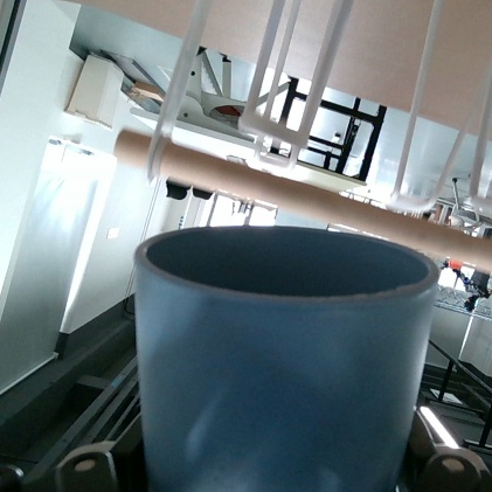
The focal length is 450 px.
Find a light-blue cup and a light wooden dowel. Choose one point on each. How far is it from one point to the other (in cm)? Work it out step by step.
Light-blue cup: pixel (283, 334), depth ≈ 8.3 cm
Light wooden dowel: pixel (187, 167), depth ≈ 16.5 cm
Gap across the image ≈ 5.9 cm
Depth gap = 16.5 - 8.3 = 8.2 cm
Straight-line distance = √(gap across the image² + depth gap²) = √(5.9² + 8.2²) = 10.1 cm
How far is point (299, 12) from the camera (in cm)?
39.0
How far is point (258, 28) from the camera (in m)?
0.45
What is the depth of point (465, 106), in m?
0.50
